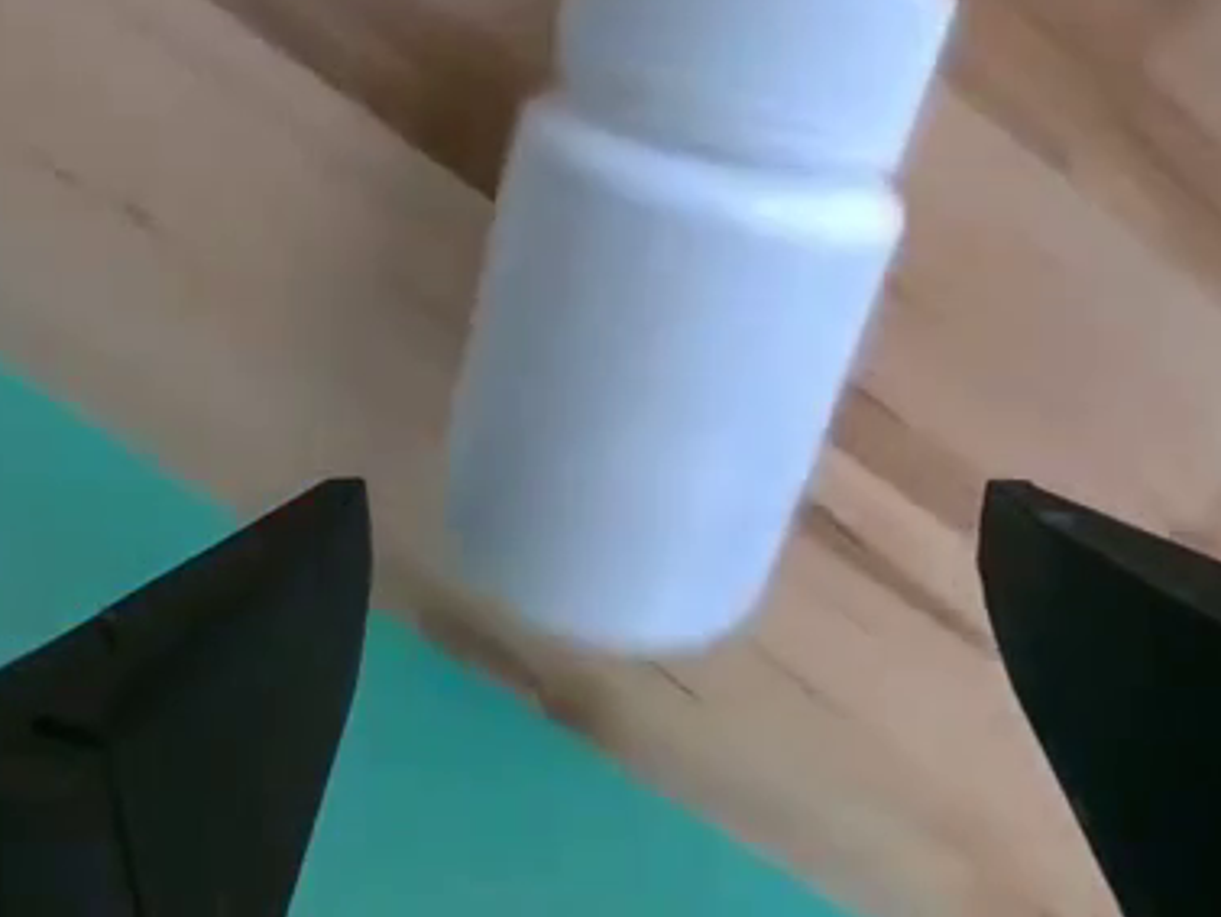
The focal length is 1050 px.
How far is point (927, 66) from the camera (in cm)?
9.8
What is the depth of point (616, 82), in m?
0.097
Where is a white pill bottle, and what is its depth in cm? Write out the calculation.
Pixel: (691, 403)
Edge pixels: (490, 233), (859, 344)
Size in pixels = sqrt((859 - 490)**2 + (344 - 233)**2) = 385 px
Physical size ~ 3.9 cm
Distance = focal length * physical size / size in pixels = 1050 * 3.9 / 385 = 10.6 cm
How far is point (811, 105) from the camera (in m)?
0.093
